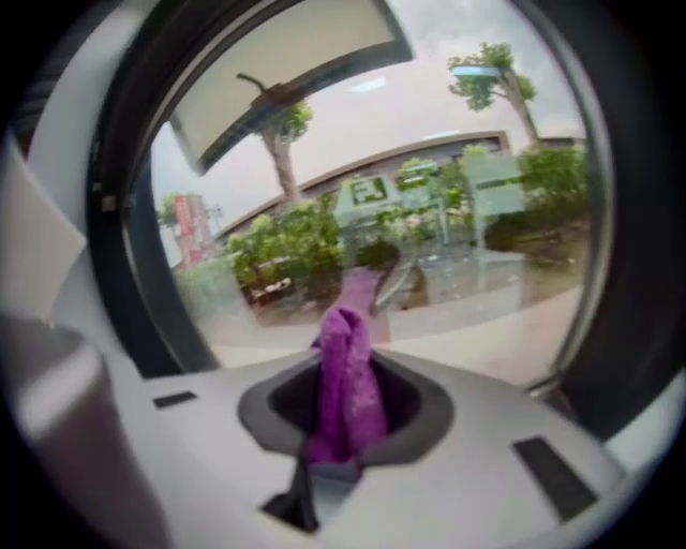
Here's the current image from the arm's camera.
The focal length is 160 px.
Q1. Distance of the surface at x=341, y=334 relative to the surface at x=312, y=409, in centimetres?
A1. 5.0

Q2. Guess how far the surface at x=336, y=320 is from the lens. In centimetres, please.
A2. 9.7

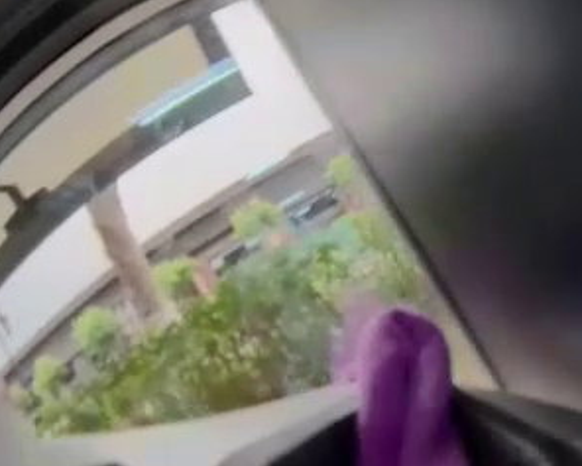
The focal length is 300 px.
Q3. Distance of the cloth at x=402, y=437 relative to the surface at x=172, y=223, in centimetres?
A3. 12.2

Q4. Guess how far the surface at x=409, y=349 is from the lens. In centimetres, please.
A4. 8.7

